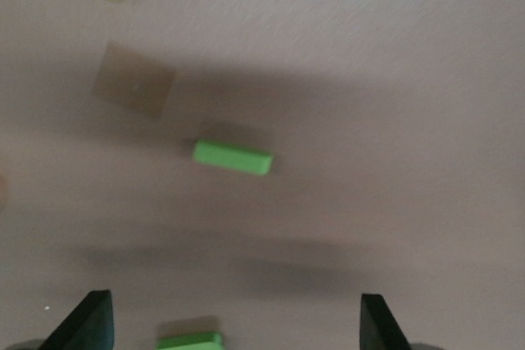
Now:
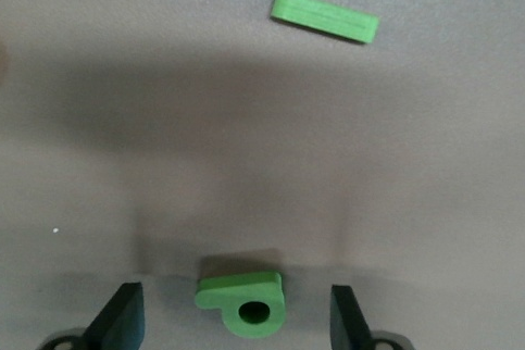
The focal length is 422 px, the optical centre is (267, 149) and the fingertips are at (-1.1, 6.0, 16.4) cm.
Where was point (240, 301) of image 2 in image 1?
out of view
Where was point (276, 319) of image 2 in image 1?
out of view
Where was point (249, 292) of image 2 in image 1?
out of view
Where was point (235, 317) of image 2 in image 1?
out of view
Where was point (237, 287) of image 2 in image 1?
[184, 346]
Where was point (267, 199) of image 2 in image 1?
[206, 278]
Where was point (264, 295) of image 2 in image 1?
out of view
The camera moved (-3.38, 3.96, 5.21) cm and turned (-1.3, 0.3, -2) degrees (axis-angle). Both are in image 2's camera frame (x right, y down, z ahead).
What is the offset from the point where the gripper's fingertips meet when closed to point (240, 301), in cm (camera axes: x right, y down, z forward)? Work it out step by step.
In image 1: out of view, so can't triangulate
Estimated depth ≈ 15.6 cm
Right of the camera = (x - centre x) × depth / focal length = (240 - 267) × 15.6 / 422 = -1.0 cm
Down from the camera = (y - centre y) × depth / focal length = (301 - 149) × 15.6 / 422 = 5.6 cm
Offset = (right, down, depth) - fingertips = (-1.0, 5.6, 15.6) - (-1.1, 6.0, 16.4) = (0.1, -0.4, -0.8) cm
Would the fingertips close on that exact spot? yes
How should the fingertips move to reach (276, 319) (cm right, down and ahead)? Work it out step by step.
In image 1: out of view, so can't triangulate
Estimated depth ≈ 15.8 cm
Right of the camera = (x - centre x) × depth / focal length = (276 - 267) × 15.8 / 422 = 0.3 cm
Down from the camera = (y - centre y) × depth / focal length = (319 - 149) × 15.8 / 422 = 6.4 cm
Offset = (right, down, depth) - fingertips = (0.3, 6.4, 15.8) - (-1.1, 6.0, 16.4) = (1.4, 0.4, -0.6) cm
Would the fingertips close on that exact spot? yes
